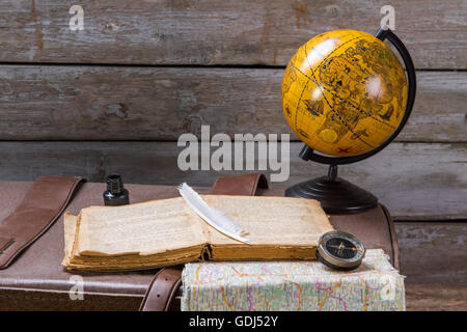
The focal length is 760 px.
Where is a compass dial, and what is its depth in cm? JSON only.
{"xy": [340, 250], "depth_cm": 74.1}
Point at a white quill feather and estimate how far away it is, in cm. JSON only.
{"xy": [212, 214], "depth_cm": 81.4}
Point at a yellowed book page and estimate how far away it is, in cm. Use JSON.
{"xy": [139, 228], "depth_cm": 78.7}
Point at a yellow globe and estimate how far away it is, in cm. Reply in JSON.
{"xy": [344, 92], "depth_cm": 81.3}
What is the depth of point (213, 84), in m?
1.081
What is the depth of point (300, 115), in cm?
84.5
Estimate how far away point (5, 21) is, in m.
1.049
